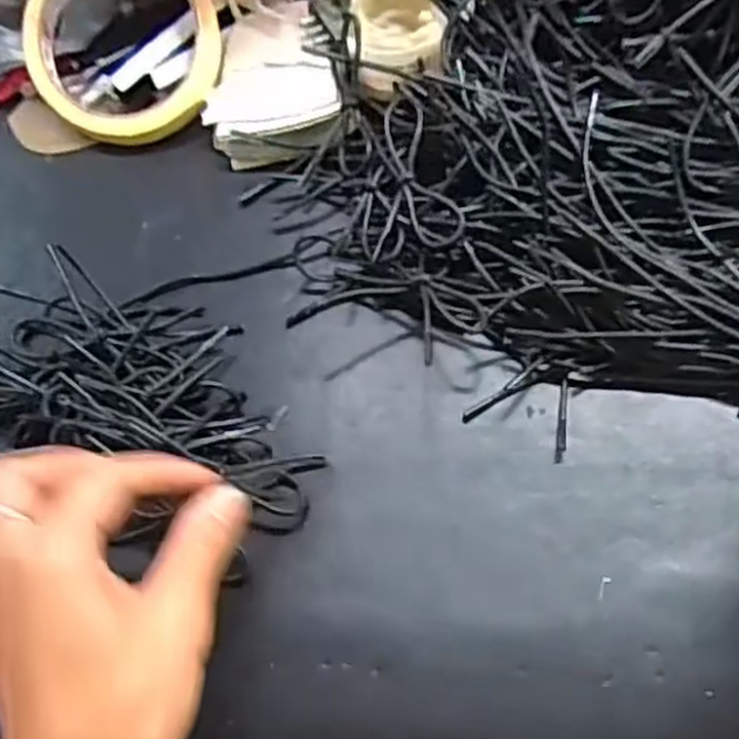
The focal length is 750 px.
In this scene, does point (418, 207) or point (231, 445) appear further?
point (418, 207)

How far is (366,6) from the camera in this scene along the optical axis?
41.5cm

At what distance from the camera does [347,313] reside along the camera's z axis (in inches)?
14.58

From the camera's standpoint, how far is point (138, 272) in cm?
38.5

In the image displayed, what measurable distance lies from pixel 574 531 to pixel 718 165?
0.592 ft

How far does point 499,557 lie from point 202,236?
212 millimetres

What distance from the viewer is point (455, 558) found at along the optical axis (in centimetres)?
30.0

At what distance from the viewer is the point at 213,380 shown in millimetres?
348

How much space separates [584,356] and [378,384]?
0.094 m

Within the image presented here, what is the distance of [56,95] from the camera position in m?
0.420

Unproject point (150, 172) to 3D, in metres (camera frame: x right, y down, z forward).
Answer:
(-0.104, -0.089, 0.415)

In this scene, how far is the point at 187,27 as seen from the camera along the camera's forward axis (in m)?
0.427

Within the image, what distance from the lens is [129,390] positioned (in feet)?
1.091

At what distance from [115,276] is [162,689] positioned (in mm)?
218

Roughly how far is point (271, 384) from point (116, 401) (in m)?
0.065

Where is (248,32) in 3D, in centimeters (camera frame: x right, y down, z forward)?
(-5.6, -16.0, 43.1)

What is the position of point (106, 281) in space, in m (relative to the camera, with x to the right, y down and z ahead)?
(-0.118, -0.034, 0.380)

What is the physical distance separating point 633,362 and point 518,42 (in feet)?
0.509

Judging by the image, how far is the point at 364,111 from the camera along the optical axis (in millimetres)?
397
